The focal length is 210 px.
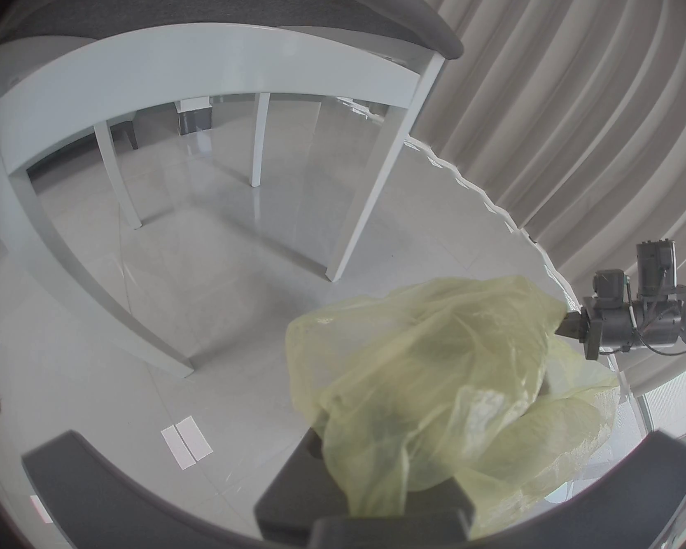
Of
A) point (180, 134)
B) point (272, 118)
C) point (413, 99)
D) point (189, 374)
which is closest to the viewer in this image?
point (413, 99)

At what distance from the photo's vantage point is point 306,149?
2.559 feet

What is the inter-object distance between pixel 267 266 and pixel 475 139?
130.7 centimetres

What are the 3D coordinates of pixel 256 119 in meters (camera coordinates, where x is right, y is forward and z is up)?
(-0.208, 0.411, 0.359)

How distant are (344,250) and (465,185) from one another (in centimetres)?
112.4

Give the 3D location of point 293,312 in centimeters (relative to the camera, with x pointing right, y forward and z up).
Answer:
(-9.6, 40.5, -7.4)

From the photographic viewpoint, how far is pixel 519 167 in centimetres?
83.0

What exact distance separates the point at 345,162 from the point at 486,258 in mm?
679

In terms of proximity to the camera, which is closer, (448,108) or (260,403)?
(260,403)

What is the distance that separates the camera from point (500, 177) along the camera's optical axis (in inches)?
37.82

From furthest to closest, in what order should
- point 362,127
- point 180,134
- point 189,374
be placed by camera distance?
point 362,127 > point 180,134 > point 189,374

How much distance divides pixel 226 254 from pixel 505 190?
132.7 centimetres

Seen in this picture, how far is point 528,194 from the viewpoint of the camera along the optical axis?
86.9 cm

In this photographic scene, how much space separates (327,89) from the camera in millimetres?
121

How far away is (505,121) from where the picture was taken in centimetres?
75.9

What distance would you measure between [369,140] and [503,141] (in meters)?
0.75

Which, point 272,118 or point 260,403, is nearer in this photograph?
point 260,403

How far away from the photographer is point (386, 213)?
0.67 m

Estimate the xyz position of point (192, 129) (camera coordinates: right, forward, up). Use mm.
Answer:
(-619, 650, 575)

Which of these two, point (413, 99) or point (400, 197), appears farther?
point (400, 197)

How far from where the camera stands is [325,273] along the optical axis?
468 mm

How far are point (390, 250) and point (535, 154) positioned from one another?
101.0 cm

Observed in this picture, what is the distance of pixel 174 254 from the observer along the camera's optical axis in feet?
1.29
